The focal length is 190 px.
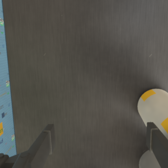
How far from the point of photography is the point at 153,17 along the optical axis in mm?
256

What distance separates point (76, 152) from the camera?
0.311 m

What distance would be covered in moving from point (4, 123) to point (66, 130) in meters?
0.483

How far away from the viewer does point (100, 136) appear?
0.988 feet

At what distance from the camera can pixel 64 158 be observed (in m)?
0.315

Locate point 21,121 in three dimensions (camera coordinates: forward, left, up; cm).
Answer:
(30.7, 9.7, -5.9)

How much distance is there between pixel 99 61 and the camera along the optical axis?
276 millimetres

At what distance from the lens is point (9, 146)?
745 millimetres

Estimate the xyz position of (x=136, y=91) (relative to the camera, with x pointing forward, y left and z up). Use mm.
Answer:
(281, -80, -12)

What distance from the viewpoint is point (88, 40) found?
0.887 ft

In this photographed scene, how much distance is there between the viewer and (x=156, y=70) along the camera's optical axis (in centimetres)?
27.1

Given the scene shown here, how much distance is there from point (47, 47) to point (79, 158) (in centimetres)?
18.4

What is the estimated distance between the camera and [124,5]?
0.256 m

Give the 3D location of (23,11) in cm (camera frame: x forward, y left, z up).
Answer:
(27.0, 8.4, 10.1)
